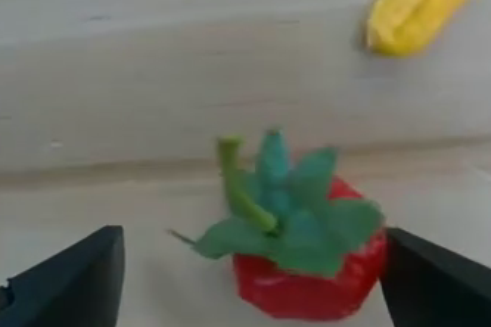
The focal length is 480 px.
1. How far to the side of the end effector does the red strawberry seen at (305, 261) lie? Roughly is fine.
9 mm right
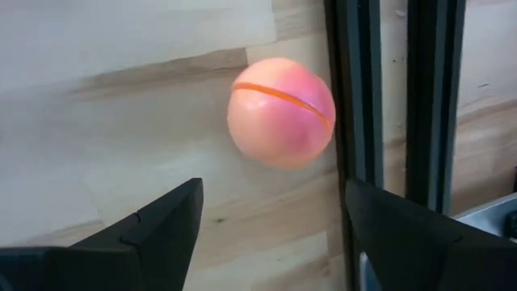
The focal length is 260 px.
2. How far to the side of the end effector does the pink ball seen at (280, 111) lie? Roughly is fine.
1 mm left
